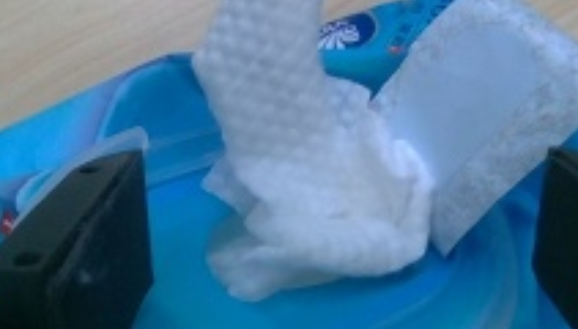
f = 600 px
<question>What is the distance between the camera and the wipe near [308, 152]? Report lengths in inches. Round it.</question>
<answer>5 in</answer>
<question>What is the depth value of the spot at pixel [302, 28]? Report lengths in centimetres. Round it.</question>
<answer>11 cm</answer>
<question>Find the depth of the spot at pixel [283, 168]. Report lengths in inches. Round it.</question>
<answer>4 in</answer>
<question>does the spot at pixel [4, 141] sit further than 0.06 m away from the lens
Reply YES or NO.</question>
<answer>YES</answer>
